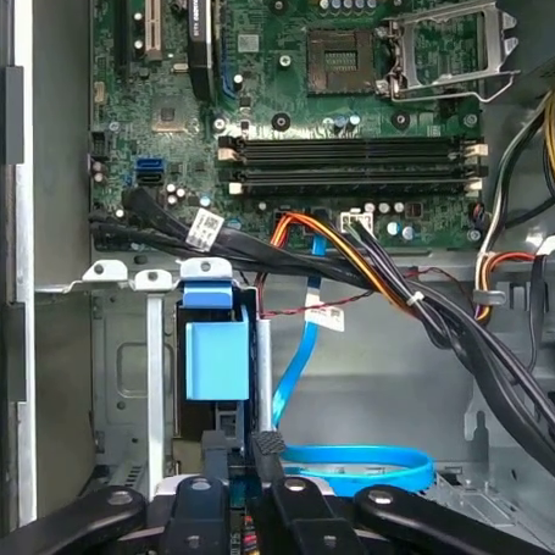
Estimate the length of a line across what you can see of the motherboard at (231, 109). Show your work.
True size ≈ 24.0 cm
Edges: (93, 109), (478, 109)
Apparent size = 478 - 93 = 385 px
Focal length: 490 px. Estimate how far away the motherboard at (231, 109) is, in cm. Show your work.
Distance from the camera = focal length · true size / apparent size = 490 · 24.0 / 385 = 30.5 cm
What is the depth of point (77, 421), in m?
0.273
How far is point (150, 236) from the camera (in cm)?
24.8
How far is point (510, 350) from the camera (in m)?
0.225
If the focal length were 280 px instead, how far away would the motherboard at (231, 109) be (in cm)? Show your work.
Distance from the camera = focal length · true size / apparent size = 280 · 24.0 / 385 = 17.5 cm
